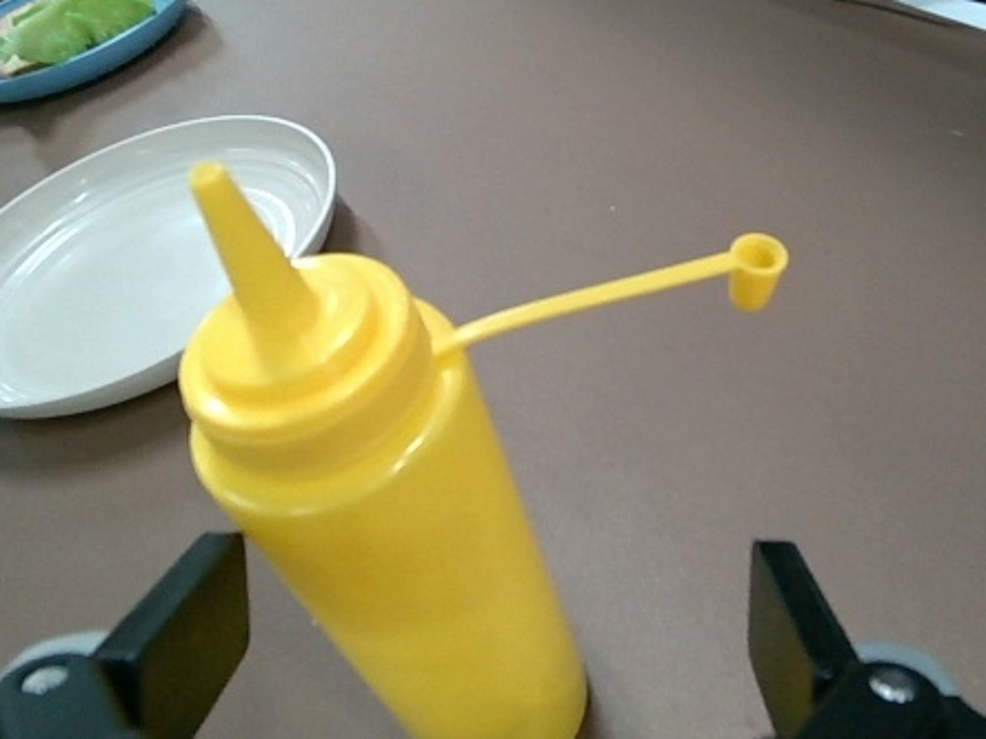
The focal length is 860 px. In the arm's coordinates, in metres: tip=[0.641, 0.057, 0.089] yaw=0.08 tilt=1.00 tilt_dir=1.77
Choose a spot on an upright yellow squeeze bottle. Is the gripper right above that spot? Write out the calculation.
Upright yellow squeeze bottle: at (391, 533)
Going straight down, the gripper lands at: (506, 558)
Gap right in the picture ≈ -0.010 m
Gap up in the picture ≈ -0.012 m, after correcting for the viewing angle (in raw pixels, the point is above the landing spot)
Picture right, in the arm's axes = (cos(yaw), sin(yaw)) = (cos(0.08), sin(0.08)) = (0.997, 0.080)
Picture up, in the arm's axes = (-sin(yaw), cos(yaw)) = (-0.080, 0.997)
Move = gap right × picture right + gap up × picture up = -0.010 × (0.997, 0.080) + (-0.012) × (-0.080, 0.997) = (-0.009, -0.013) m
Goal = tip + move = (0.641, 0.057) + (-0.009, -0.013) = (0.632, 0.044) m
Distance to move = √((-0.009)² + (-0.013)²) = 0.016 m
Lined up (within 0.02 m)? 0.016 < 0.02, so yes
